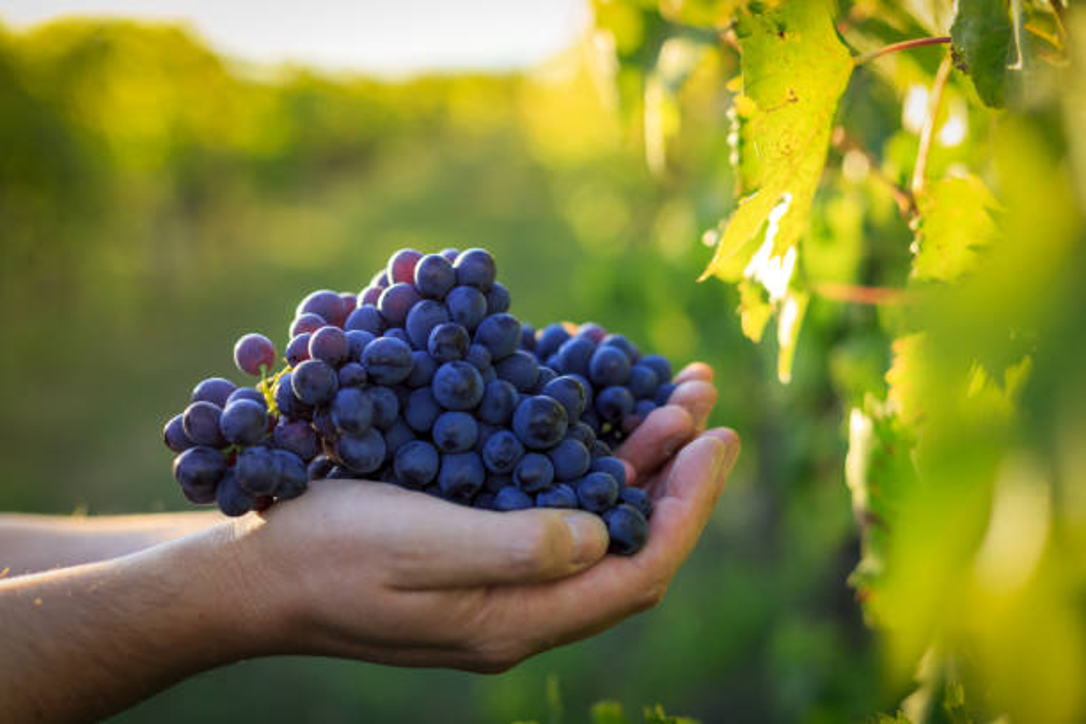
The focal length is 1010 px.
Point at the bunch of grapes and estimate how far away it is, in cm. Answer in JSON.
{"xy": [428, 401], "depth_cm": 37.3}
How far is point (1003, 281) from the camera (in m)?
0.204
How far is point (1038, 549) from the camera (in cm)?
19.7
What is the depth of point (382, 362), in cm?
35.9
